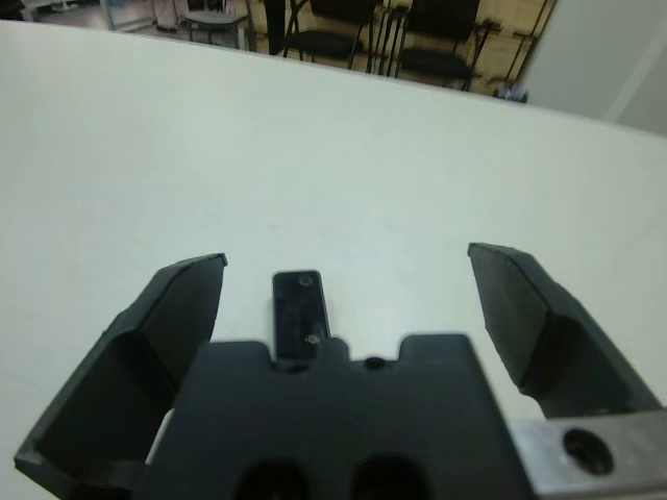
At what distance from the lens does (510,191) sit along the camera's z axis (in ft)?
0.978

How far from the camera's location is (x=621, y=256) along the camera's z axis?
0.242 metres

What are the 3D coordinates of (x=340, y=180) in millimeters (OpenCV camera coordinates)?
(-3, -78, 276)

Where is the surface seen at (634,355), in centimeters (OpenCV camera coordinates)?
(16.6, 5.1, 17.4)

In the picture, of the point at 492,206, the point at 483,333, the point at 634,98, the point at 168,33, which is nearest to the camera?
the point at 483,333

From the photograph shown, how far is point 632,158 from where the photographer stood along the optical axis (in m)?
0.403

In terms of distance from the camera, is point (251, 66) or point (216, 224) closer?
point (216, 224)

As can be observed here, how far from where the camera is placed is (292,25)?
1.935 meters

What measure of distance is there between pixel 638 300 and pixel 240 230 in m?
0.277

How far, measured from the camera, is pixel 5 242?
0.183m

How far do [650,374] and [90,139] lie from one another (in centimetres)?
45.5

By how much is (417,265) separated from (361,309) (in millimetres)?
57

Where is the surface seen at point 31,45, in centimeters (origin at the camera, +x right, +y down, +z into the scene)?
(-49.5, -35.2, 45.7)

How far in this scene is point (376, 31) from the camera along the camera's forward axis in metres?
1.929

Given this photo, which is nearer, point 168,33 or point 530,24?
point 530,24

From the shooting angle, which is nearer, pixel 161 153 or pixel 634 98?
pixel 161 153

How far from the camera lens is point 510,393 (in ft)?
0.494

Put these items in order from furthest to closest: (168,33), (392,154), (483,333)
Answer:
(168,33) > (392,154) > (483,333)

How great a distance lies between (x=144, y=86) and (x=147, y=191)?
23.7cm

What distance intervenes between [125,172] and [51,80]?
26.7cm

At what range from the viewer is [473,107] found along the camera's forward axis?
46.1cm

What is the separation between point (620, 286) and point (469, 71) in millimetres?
2005

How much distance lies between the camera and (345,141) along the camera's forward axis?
0.335 metres
